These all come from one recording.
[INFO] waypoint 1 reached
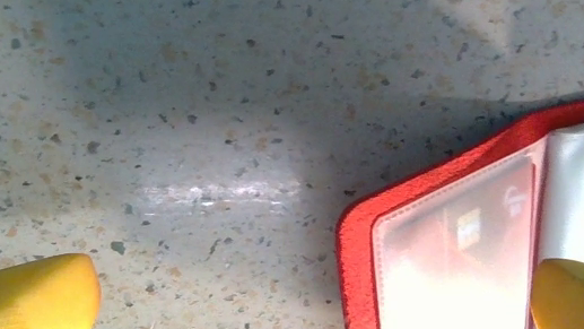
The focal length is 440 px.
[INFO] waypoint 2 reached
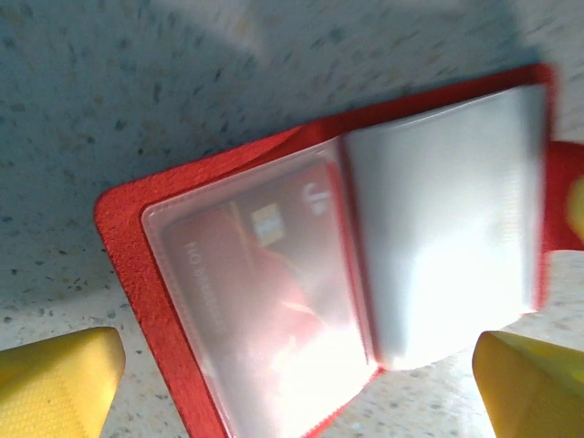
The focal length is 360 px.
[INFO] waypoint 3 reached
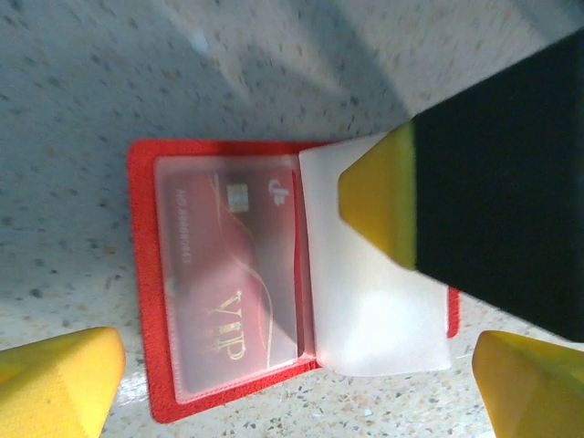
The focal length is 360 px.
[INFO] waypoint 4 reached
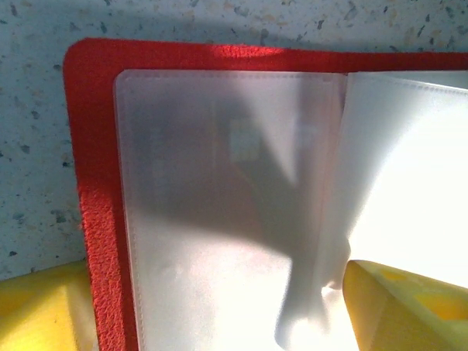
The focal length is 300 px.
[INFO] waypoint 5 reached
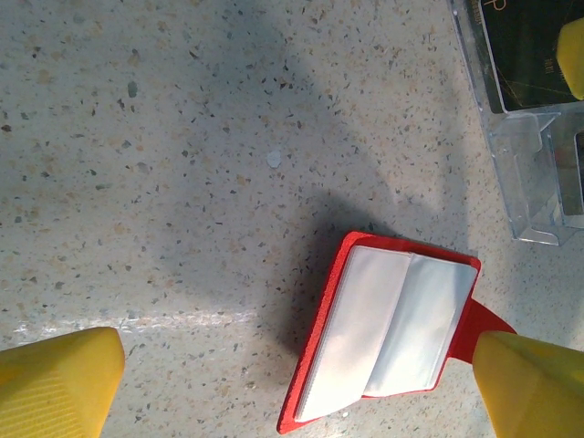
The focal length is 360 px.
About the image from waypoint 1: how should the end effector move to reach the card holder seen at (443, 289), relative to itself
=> right: 4 cm; down: 4 cm; forward: 3 cm
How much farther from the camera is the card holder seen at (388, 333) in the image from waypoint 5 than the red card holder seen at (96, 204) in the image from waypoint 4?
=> 15 cm
